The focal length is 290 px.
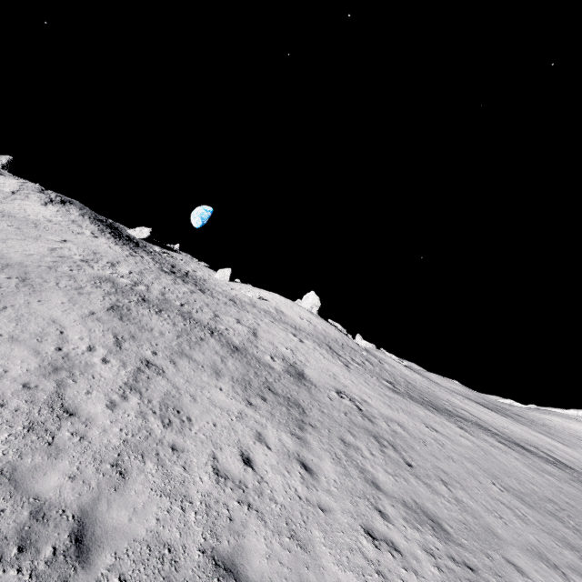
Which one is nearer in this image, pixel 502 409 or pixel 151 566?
pixel 151 566

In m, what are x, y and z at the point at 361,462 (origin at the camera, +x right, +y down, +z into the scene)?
(2.54, 6.18, 10.48)

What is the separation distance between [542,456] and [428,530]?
21.9 meters

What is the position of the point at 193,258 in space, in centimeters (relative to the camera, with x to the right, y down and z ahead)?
(-1896, -626, 5644)

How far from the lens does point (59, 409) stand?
23.6 ft

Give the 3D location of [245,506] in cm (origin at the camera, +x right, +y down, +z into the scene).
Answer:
(-104, 491, 662)

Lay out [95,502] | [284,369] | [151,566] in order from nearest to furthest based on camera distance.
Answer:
[151,566], [95,502], [284,369]

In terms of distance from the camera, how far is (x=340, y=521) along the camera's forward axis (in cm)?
734

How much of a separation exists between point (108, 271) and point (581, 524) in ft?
101

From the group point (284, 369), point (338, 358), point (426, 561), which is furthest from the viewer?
point (338, 358)

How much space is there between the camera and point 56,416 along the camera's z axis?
22.8 ft

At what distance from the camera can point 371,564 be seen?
6469 mm

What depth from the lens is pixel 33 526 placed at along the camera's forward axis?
179 inches

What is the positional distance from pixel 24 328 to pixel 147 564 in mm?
9268

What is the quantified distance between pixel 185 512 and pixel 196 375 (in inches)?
254

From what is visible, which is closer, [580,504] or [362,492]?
[362,492]

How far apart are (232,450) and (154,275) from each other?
23.4m

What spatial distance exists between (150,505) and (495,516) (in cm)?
1182

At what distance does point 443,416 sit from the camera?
21984 mm

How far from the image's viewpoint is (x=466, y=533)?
8898 mm

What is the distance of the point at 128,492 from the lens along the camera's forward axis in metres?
5.82

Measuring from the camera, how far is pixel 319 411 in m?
13.3
